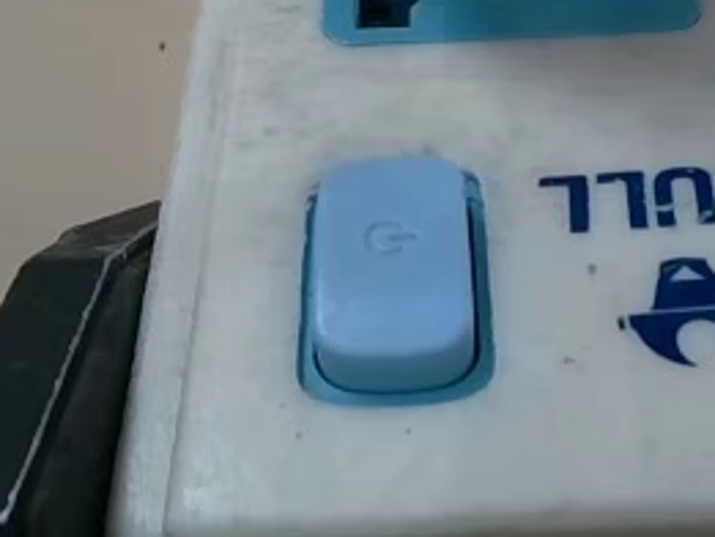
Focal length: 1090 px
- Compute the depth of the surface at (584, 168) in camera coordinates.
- 7.6 centimetres.
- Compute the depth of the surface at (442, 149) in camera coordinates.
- 7.8 centimetres.
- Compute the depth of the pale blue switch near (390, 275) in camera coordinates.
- 7.0 centimetres.
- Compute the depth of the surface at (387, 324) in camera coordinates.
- 6.8 centimetres.
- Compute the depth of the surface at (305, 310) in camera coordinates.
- 7.1 centimetres.
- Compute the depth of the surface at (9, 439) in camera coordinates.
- 6.3 centimetres.
